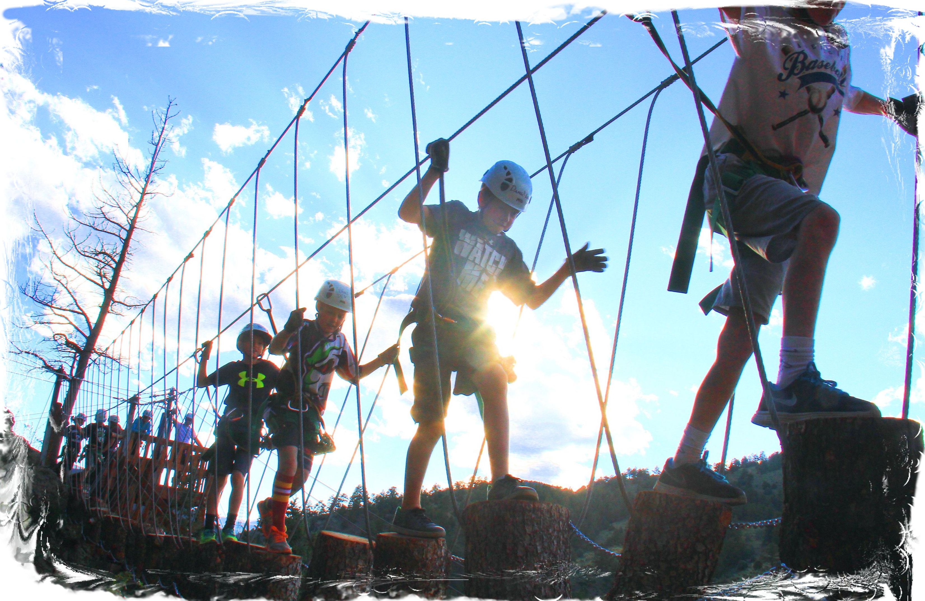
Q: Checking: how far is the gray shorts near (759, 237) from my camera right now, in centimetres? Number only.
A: 191
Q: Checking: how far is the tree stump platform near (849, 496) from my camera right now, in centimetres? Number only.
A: 140
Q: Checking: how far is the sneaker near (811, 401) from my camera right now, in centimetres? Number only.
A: 163
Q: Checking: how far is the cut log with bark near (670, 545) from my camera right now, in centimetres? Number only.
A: 159
